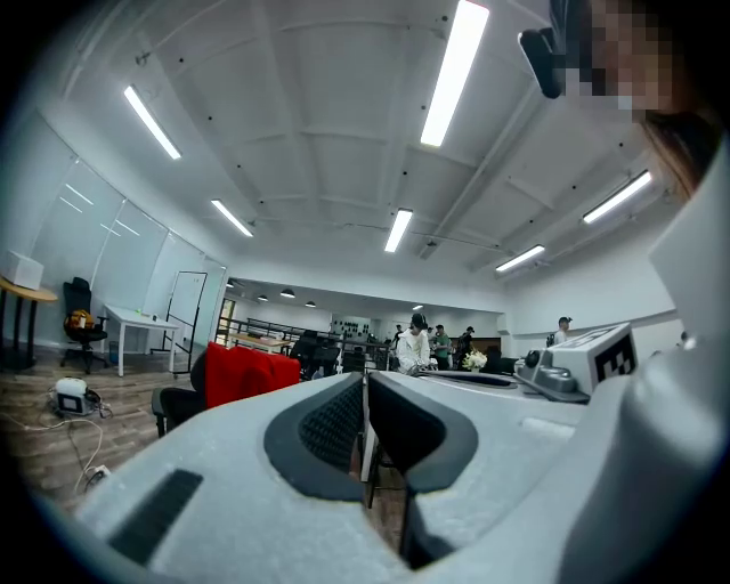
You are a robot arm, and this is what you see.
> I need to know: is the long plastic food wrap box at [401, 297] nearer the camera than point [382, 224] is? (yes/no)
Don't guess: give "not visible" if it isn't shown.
not visible
> Is point [357, 135] nearer the camera than point [415, 229], or is it the reverse? Use a full sentence.
For point [357, 135] versus point [415, 229], closer to the camera is point [357, 135].
> At which pixel can you see any clothing, and how far away, in feet? Don't guess: give "not visible" if it isn't shown.
[245, 370], 1.2 feet
